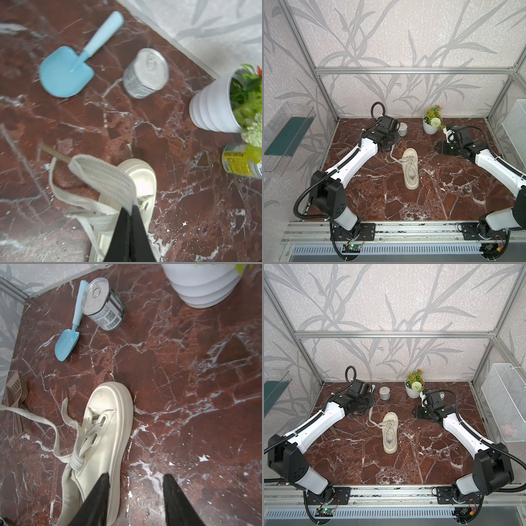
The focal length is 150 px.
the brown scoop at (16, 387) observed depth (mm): 498
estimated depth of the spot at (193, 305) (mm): 251
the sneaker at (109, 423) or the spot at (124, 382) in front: sneaker at (109, 423)
